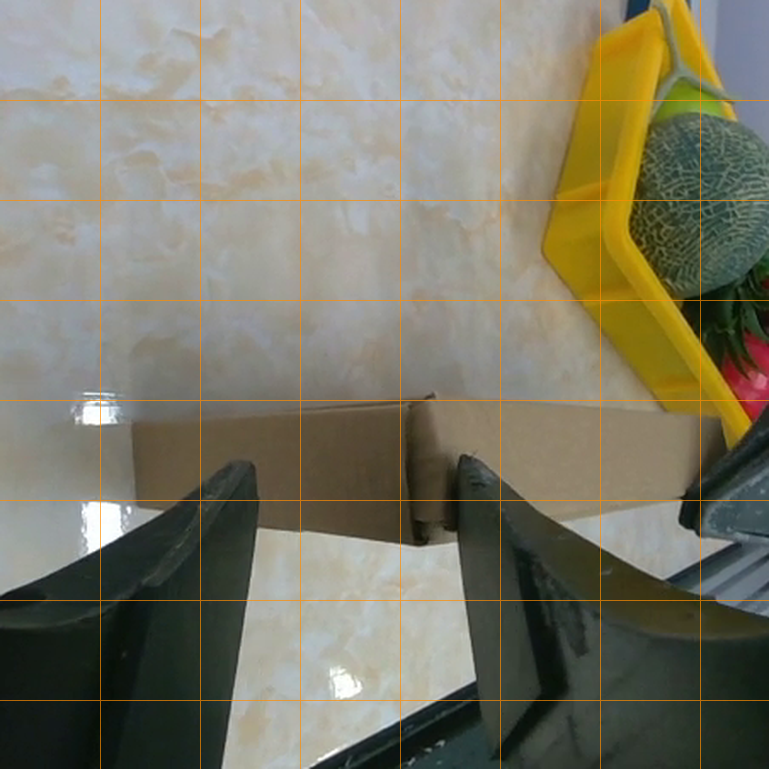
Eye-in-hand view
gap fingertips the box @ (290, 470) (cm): 2.9
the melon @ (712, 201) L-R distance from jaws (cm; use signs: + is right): 21.3
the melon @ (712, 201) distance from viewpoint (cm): 39.2
